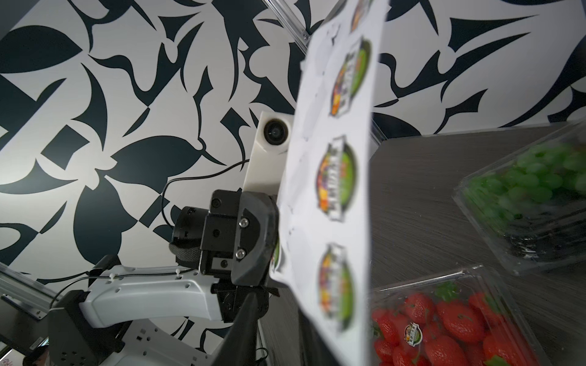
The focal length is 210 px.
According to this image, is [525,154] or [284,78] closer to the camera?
[525,154]

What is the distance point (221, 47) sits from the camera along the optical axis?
60.6cm

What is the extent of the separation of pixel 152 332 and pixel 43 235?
0.473 m

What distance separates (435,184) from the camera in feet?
1.538

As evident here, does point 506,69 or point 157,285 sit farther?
point 506,69

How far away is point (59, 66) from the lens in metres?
0.504

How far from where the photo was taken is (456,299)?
0.887ft

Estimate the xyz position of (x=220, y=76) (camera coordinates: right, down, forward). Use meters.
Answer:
(-0.187, -0.302, 0.615)

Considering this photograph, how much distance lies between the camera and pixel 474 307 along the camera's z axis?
0.820 ft

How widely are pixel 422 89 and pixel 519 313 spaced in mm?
468

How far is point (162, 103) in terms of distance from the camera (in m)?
0.579

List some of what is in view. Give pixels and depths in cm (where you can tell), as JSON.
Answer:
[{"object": "strawberry box", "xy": [444, 323], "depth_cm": 26.5}, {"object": "white sticker sheet", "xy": [336, 177]}, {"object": "green grape box", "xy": [532, 196]}]

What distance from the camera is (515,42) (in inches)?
13.58

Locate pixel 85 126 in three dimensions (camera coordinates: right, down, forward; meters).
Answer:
(-0.514, -0.142, 0.534)

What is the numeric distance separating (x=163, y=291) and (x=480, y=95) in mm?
678

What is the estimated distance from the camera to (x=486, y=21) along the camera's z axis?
0.351 meters

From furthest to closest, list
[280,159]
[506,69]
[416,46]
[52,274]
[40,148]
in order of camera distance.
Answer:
1. [52,274]
2. [40,148]
3. [416,46]
4. [506,69]
5. [280,159]

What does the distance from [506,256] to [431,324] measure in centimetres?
12.3
